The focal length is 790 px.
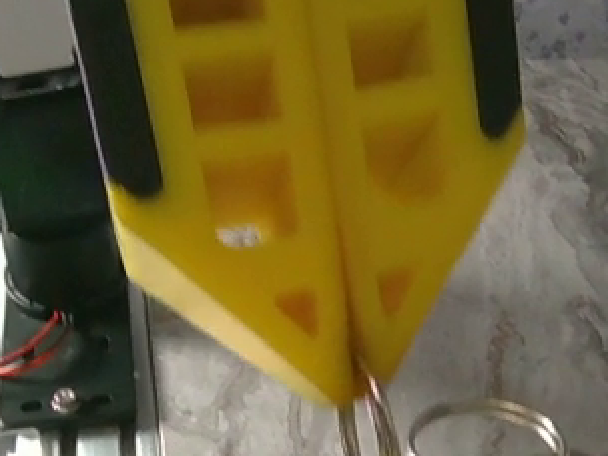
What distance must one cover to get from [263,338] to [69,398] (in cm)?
33.2

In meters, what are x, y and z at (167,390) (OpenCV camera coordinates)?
(-0.074, 0.088, 0.419)

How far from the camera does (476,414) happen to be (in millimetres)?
429

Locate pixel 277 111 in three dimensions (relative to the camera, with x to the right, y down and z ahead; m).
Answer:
(-0.003, -0.013, 0.090)

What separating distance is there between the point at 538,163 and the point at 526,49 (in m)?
0.233

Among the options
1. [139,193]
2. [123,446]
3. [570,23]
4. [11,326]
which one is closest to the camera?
[139,193]

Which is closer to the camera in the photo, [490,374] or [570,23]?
[490,374]

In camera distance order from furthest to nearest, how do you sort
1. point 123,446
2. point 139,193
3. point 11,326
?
1. point 11,326
2. point 123,446
3. point 139,193

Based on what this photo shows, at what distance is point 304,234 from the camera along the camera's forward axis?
9.1 centimetres

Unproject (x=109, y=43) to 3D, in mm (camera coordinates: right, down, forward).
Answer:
(-21, -19, 84)

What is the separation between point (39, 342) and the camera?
0.419 m

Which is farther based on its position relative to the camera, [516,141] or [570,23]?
[570,23]

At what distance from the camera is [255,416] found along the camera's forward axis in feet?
1.352

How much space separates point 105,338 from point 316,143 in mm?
366

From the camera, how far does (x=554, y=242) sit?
0.548 meters

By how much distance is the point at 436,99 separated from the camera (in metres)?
0.093

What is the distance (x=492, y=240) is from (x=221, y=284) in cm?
47.4

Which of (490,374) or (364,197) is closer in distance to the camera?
(364,197)

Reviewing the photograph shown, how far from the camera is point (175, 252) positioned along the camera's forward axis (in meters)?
0.088

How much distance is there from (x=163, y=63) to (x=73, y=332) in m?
0.370

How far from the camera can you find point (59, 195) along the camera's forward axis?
36.2 centimetres

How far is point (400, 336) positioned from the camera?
0.096 meters
